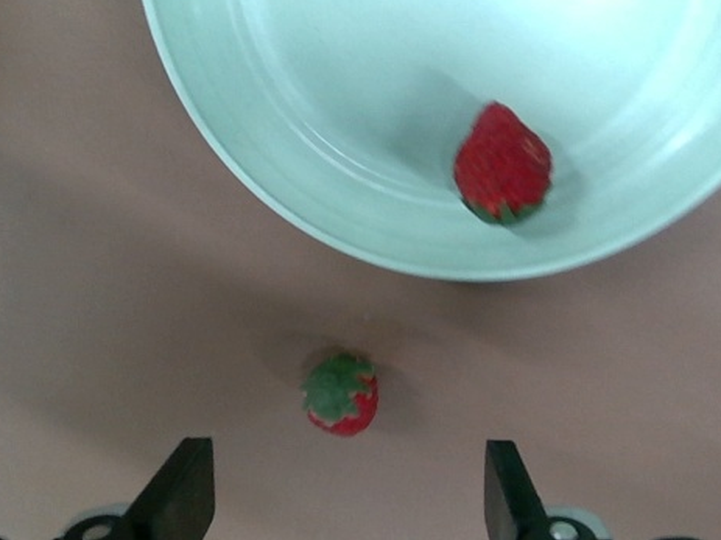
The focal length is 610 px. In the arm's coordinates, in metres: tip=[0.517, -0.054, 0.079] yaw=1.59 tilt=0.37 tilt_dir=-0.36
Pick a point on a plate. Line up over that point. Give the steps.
Plate: at (341, 7)
Going straight down, the gripper lands at: (389, 303)
Gap right in the picture ≈ -0.013 m
Gap up in the picture ≈ 0.111 m
Picture right, in the arm's axes = (cos(yaw), sin(yaw)) = (cos(1.59), sin(1.59)) = (-0.019, 1.000)
Picture up, in the arm's axes = (-sin(yaw), cos(yaw)) = (-1.000, -0.019)
Move = gap right * picture right + gap up * picture up = -0.013 * (-0.019, 1.000) + 0.111 * (-1.000, -0.019) = (-0.111, -0.015) m
Target = tip + move = (0.517, -0.054) + (-0.111, -0.015) = (0.406, -0.069) m
Length of the move = sqrt((-0.111)^2 + (-0.015)^2) = 0.112 m
Lined up before moving (within 0.02 m)? 0.112 >= 0.02, so no
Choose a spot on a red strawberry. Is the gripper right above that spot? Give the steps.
Red strawberry: at (500, 162)
Going straight down, the gripper lands at: (389, 303)
Gap right in the picture ≈ 0.039 m
Gap up in the picture ≈ 0.068 m
Picture right, in the arm's axes = (cos(yaw), sin(yaw)) = (cos(1.59), sin(1.59)) = (-0.019, 1.000)
Picture up, in the arm's axes = (-sin(yaw), cos(yaw)) = (-1.000, -0.019)
Move = gap right * picture right + gap up * picture up = 0.039 * (-0.019, 1.000) + 0.068 * (-1.000, -0.019) = (-0.069, 0.038) m
Target = tip + move = (0.517, -0.054) + (-0.069, 0.038) = (0.448, -0.016) m
Length of the move = sqrt((-0.069)^2 + 0.038^2) = 0.079 m
Lined up (within 0.02 m)? 0.079 >= 0.02, so no
